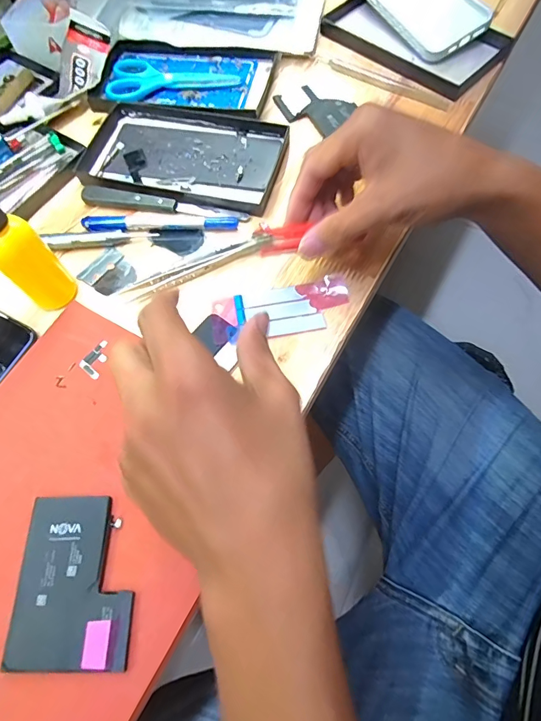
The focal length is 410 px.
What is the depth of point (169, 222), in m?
0.342
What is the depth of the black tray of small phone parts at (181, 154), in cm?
38.4
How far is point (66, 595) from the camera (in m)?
0.232
